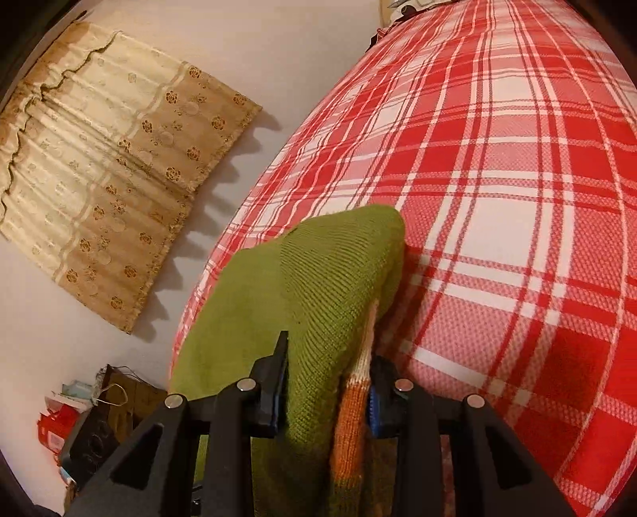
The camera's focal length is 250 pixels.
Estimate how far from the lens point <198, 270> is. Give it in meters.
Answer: 1.217 meters
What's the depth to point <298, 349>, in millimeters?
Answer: 84 millimeters
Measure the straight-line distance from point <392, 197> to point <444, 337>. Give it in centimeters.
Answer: 10.8 centimeters
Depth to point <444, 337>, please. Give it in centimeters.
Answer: 9.5 centimeters
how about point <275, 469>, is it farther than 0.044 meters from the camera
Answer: yep
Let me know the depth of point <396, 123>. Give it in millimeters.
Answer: 205 millimeters
